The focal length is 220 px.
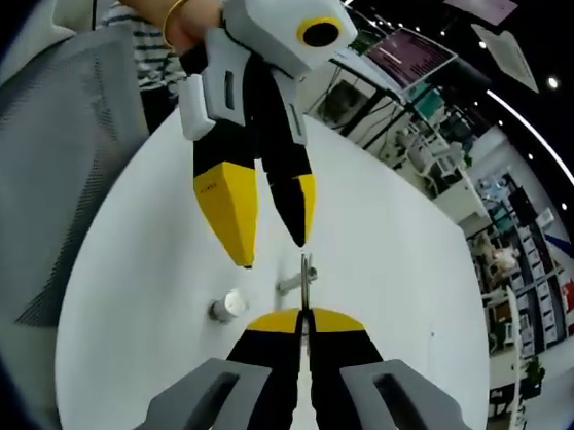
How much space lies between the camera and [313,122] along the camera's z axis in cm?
49.4

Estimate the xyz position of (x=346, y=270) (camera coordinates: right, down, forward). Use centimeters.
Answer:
(8.6, 8.1, 30.5)

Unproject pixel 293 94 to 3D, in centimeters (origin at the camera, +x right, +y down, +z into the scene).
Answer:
(0.4, -9.0, 14.5)

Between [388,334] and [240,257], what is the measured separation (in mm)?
304

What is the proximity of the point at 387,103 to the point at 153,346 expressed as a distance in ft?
7.080

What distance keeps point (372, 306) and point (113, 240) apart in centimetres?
34.9

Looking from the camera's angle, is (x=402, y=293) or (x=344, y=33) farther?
(x=402, y=293)

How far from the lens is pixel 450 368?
30.3 cm

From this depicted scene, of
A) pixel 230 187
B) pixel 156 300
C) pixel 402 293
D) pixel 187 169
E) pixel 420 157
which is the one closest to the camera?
pixel 230 187

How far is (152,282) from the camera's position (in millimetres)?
173

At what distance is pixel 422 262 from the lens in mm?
437

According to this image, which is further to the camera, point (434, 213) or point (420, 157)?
point (420, 157)

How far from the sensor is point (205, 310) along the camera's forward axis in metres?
0.187

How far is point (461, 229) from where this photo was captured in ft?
2.639

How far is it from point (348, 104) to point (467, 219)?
2832 millimetres

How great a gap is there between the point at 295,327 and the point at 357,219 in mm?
322

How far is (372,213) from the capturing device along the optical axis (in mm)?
421

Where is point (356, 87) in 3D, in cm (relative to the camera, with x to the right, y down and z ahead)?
(63.0, -118.7, 171.2)

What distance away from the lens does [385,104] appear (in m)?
1.662

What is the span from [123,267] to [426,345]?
1.625 ft

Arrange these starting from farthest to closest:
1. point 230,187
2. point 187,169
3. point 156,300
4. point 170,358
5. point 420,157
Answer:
point 420,157 → point 187,169 → point 156,300 → point 170,358 → point 230,187

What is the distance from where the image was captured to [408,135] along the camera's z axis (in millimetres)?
2100

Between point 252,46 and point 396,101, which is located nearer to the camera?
point 252,46
